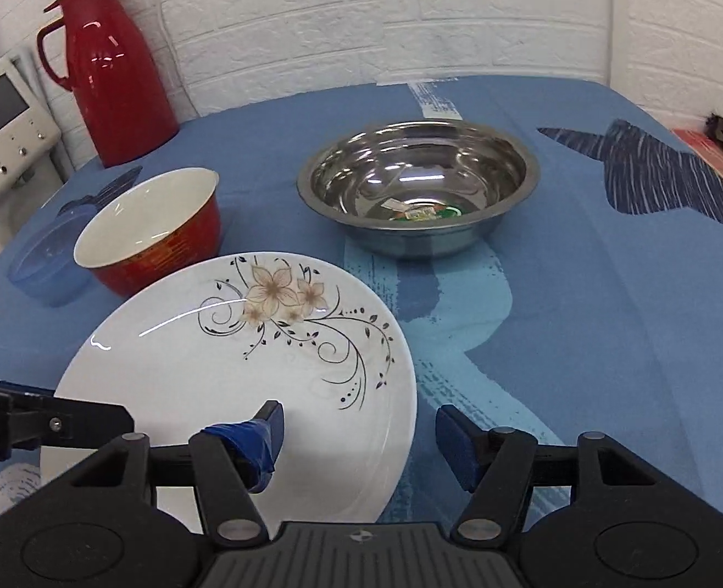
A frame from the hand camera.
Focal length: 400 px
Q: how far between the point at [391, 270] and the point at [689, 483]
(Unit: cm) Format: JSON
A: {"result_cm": 20.0}
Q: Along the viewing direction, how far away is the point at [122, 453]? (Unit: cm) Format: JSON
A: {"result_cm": 7.5}
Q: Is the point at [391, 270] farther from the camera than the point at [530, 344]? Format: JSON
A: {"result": true}
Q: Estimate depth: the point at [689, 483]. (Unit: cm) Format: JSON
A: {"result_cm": 12.1}
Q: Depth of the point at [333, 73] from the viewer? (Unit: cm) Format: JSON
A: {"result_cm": 55.8}
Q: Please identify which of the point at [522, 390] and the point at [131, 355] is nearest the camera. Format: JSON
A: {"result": "point at [522, 390]"}
